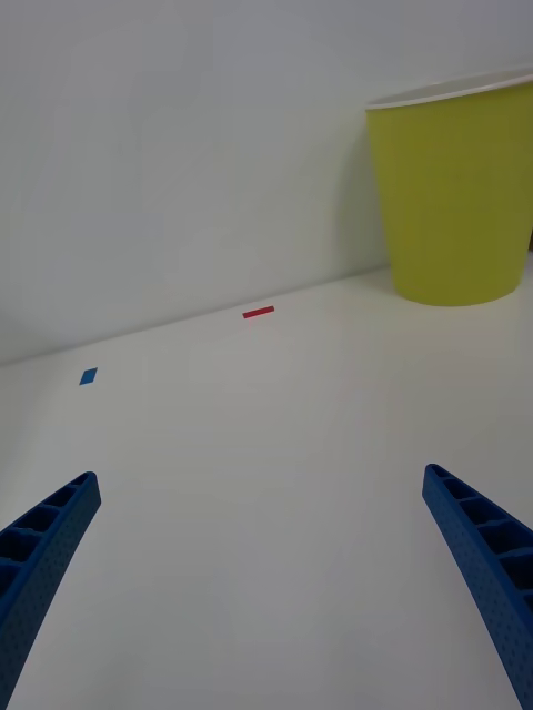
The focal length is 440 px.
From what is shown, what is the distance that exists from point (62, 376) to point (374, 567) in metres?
0.500

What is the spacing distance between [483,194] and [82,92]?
0.465 m

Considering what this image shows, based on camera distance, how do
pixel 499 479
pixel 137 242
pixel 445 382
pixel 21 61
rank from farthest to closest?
pixel 137 242 > pixel 21 61 > pixel 445 382 > pixel 499 479

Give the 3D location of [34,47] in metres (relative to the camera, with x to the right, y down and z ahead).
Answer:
(-0.254, -0.343, 0.478)

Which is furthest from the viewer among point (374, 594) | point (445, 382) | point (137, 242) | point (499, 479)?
point (137, 242)

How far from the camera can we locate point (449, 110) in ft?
1.343

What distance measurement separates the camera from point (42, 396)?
0.576 metres

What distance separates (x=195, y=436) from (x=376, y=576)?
0.223 m

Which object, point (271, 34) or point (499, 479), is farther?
point (271, 34)

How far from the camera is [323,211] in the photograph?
0.612 metres

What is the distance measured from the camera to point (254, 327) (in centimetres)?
60.1

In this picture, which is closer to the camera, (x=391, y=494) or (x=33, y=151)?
(x=391, y=494)

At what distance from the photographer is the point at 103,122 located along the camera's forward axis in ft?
1.719

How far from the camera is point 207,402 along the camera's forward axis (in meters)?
0.479

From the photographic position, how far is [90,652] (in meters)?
0.259

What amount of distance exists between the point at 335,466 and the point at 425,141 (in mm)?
335

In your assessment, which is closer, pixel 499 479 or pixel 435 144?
pixel 499 479

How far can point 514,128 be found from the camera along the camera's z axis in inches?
16.25

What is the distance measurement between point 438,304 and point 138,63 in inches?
17.93

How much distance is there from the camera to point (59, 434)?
0.489 m

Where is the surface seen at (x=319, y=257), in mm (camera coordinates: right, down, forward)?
(81, -147, 648)

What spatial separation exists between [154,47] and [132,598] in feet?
1.813

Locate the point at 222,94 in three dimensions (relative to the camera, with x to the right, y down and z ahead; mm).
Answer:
(-51, -317, 523)
